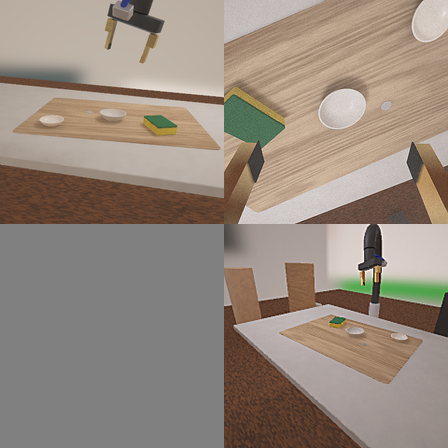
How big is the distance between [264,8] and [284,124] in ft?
0.656

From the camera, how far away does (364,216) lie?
2.636 meters

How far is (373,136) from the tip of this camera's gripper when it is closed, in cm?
39.6

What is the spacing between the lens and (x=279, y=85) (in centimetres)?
37.0

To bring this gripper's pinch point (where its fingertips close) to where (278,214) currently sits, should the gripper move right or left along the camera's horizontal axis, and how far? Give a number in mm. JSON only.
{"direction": "left", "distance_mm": 173}

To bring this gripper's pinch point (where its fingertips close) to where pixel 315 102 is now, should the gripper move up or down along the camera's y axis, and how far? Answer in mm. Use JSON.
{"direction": "up", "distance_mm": 46}

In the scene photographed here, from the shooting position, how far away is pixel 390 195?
2.477 m

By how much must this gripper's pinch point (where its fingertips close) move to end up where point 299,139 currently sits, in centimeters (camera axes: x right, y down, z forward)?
(-8.2, 3.5, 32.4)

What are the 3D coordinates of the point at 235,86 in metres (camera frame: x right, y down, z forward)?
(-0.170, -0.043, 0.349)

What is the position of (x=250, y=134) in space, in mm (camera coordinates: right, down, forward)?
(-157, 42, 379)

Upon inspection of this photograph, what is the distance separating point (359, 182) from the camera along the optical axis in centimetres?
64.0

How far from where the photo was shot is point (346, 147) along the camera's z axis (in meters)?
0.521

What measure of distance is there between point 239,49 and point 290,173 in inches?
12.96

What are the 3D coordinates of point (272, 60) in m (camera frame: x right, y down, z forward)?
(-0.104, -0.084, 0.340)

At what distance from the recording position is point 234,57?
0.321 metres

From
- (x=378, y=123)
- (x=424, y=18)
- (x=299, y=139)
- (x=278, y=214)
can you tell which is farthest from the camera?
(x=278, y=214)

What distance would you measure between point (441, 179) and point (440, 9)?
0.354 metres

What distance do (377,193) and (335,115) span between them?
218.2 centimetres

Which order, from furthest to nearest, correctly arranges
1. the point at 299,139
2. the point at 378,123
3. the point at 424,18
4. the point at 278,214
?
1. the point at 278,214
2. the point at 378,123
3. the point at 299,139
4. the point at 424,18

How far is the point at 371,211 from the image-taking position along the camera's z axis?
8.579 ft

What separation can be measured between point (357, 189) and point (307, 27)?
0.525 metres

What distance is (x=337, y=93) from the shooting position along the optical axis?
0.409m

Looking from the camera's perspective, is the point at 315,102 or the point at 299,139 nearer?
the point at 315,102

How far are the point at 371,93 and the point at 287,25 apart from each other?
0.706 ft

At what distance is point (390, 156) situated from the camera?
60.1 cm

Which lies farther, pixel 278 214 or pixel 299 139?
pixel 278 214

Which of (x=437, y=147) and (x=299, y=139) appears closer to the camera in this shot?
(x=299, y=139)
